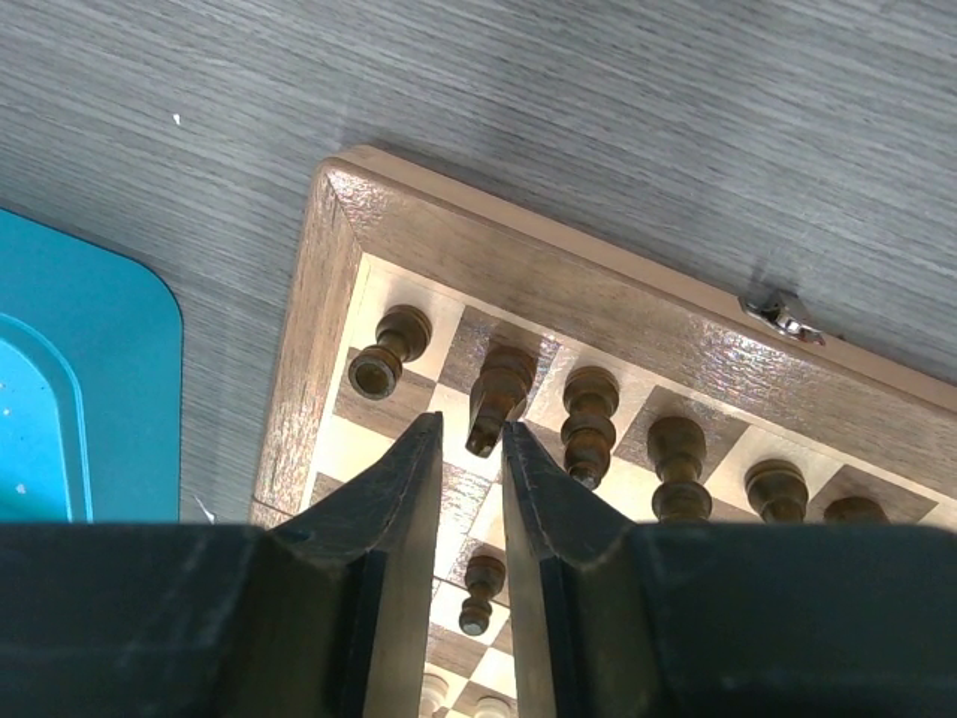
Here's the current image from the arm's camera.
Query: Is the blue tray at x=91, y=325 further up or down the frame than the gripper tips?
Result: up
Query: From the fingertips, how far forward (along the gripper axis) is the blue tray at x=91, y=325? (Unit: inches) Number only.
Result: 2.0
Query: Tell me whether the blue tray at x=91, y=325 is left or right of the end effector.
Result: left
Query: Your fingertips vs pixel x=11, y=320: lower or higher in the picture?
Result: lower
